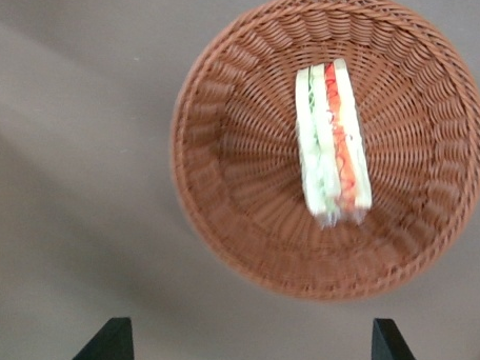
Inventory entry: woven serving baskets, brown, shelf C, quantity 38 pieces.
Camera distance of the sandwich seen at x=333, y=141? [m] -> Around 0.332 m
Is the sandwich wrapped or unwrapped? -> The sandwich appears to be wrapped in clear plastic.
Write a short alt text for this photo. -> A wrapped sandwich lies in a round brown woven basket on a plain grey surface.
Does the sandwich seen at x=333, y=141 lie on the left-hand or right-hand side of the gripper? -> Right
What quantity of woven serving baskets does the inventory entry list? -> 38 pieces
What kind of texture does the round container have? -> It has a woven, wicker-like texture.
